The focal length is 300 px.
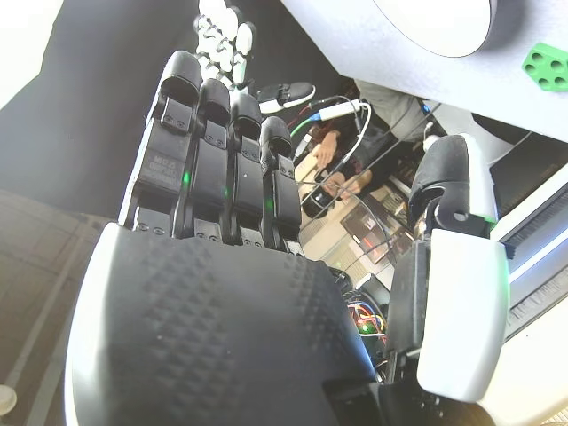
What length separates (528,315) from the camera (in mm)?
458

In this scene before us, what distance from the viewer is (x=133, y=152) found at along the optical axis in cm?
102.5

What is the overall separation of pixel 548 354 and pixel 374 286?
0.320 metres

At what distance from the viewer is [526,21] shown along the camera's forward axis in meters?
0.259

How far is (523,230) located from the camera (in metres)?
0.522

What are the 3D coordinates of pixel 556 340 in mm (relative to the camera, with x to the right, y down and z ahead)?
(394, 159, 425)

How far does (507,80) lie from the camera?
0.343m

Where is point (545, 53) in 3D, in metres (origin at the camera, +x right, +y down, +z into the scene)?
(0.233, -0.166, 0.259)

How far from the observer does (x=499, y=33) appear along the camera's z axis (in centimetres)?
29.6

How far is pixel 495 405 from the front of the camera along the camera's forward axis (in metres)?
0.440

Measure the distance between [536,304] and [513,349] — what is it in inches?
3.15

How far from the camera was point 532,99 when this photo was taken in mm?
333

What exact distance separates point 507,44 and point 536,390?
469 millimetres

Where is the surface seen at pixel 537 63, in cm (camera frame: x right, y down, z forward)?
(23.9, -16.7, 27.6)

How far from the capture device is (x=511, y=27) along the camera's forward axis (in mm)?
277
